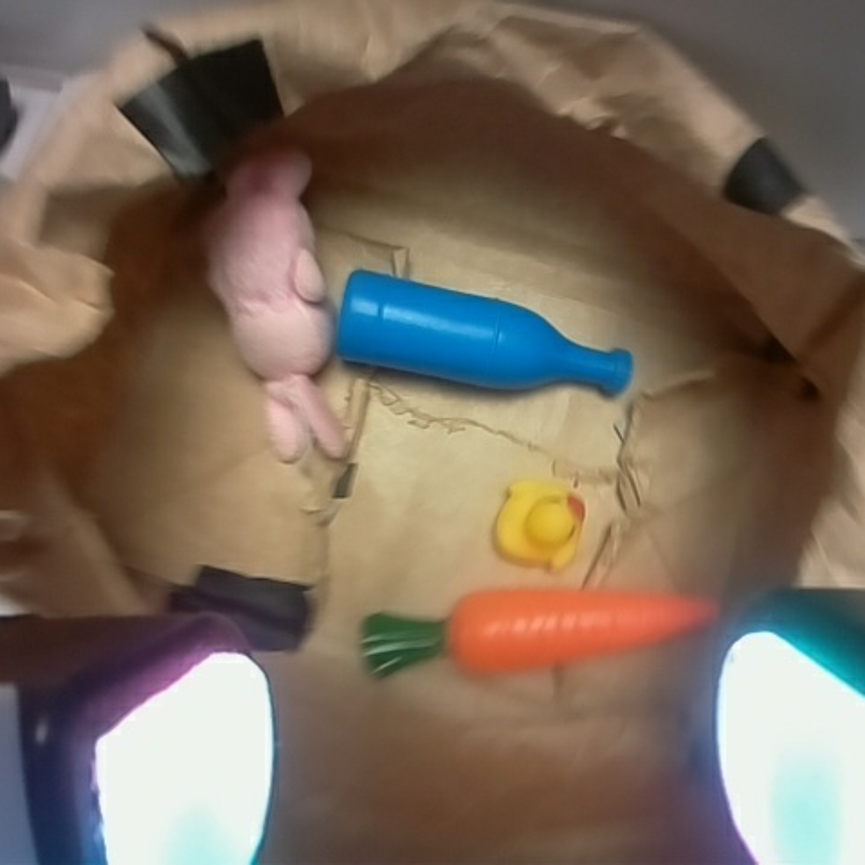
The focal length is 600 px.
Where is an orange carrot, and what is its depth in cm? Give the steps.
Pixel: (541, 631)
Edge pixels: (362, 636), (706, 624)
Size in the image = √((706 - 362)² + (636 - 624)²) = 344 px
Actual size ≈ 12.8 cm
Depth = focal length × actual size / size in the image = 600 × 12.8 / 344 = 22.3 cm
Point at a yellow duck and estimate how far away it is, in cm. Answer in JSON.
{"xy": [541, 525], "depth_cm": 21.2}
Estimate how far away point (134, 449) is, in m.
0.225
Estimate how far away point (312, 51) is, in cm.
14.8
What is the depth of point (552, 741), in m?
0.221
